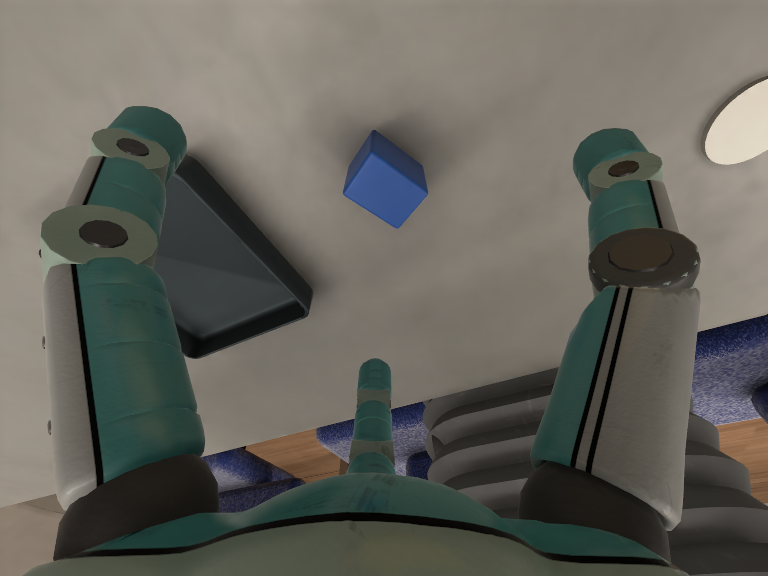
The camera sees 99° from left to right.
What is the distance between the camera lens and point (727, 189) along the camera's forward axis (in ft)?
0.733

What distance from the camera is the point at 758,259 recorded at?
262 mm

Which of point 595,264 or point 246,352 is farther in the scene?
point 246,352

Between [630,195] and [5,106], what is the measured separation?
315mm

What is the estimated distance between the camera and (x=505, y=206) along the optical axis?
23.3cm

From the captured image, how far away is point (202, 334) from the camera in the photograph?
32.2 centimetres

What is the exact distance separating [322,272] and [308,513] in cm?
25.3

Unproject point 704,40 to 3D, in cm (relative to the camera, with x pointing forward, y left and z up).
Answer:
(17.0, -16.5, 12.7)

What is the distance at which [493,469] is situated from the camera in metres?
0.345

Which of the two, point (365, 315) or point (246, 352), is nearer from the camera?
point (365, 315)

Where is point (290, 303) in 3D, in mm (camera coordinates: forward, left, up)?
(291, 82, -14)

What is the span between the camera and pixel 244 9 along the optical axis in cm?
16.3

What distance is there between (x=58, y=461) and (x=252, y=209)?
0.214 m

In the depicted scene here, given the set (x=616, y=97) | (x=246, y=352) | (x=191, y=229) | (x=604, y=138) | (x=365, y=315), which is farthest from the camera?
(x=246, y=352)

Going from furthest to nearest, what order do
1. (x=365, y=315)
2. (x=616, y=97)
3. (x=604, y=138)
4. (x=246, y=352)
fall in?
(x=246, y=352)
(x=365, y=315)
(x=616, y=97)
(x=604, y=138)

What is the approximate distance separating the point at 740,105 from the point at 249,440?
0.600 metres

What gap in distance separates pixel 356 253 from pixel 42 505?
433.1 centimetres

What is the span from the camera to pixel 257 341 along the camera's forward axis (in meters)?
0.336

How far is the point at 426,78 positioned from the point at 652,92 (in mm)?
128

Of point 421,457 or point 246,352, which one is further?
point 421,457

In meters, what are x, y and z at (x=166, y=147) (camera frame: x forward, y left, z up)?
(0.093, 0.062, 0.040)

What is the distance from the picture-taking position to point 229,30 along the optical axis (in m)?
0.169

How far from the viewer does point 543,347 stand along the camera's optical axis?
338 mm
